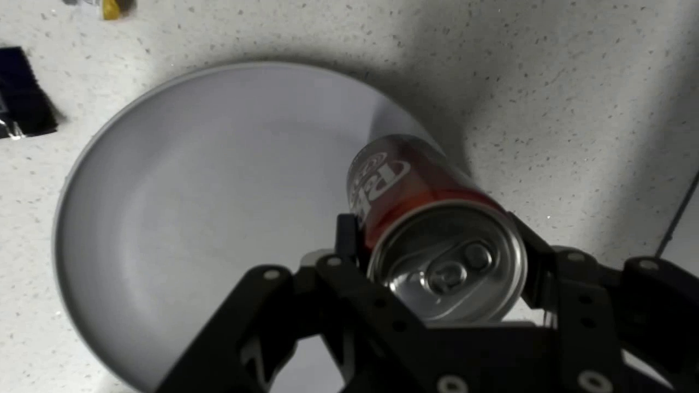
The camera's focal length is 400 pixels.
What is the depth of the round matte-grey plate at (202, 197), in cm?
24.4
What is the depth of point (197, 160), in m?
0.241
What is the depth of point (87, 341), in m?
0.256
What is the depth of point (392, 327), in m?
0.086
